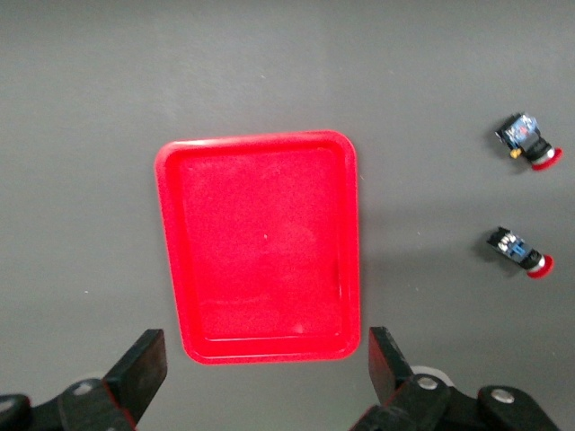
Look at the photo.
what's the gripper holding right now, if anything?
nothing
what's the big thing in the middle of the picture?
a shallow tray
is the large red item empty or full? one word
empty
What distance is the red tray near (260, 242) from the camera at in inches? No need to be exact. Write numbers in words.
twenty inches
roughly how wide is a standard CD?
about 12 cm
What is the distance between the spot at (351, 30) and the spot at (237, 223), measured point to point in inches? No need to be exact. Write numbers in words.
twelve inches
